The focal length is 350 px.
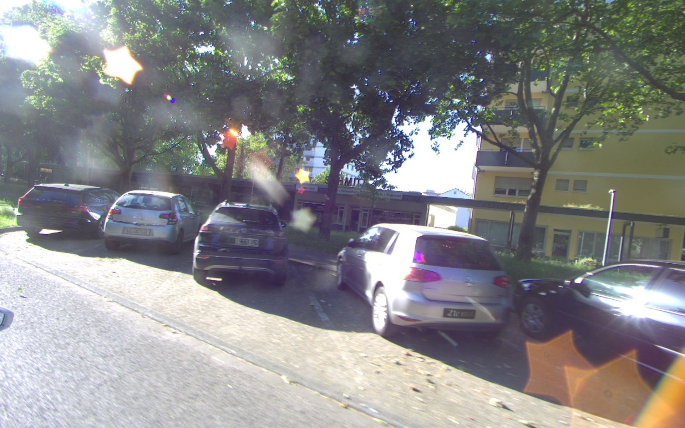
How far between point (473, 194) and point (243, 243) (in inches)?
946

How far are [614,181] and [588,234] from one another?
3659mm

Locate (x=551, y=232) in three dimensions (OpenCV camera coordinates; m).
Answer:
(14.37, 0.56, 24.35)

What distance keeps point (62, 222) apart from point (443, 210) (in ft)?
89.3

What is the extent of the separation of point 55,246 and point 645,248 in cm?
2951

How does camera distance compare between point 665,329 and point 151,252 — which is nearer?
point 665,329

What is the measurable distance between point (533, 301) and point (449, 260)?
2.10 meters

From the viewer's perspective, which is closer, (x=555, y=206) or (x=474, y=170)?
(x=555, y=206)

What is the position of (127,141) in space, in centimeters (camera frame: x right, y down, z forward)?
(-1393, -509, 2261)

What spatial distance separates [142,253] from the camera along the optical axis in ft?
28.9

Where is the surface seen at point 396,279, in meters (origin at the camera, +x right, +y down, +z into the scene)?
(0.66, 0.67, 4.41)

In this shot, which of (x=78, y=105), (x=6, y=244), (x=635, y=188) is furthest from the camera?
(x=635, y=188)

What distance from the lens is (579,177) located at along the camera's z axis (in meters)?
23.8

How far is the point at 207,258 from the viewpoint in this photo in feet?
19.7

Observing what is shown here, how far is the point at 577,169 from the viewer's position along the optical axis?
23.8 meters

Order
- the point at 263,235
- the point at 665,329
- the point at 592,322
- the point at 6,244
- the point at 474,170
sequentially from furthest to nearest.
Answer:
the point at 474,170, the point at 6,244, the point at 263,235, the point at 592,322, the point at 665,329

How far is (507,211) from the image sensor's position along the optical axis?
2380 cm

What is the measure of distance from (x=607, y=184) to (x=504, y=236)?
23.0ft

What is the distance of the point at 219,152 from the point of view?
1373cm

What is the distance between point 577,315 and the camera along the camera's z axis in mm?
4526

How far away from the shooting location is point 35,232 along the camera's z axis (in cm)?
977

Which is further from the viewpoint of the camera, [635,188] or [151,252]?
[635,188]

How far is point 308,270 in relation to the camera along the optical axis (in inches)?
356
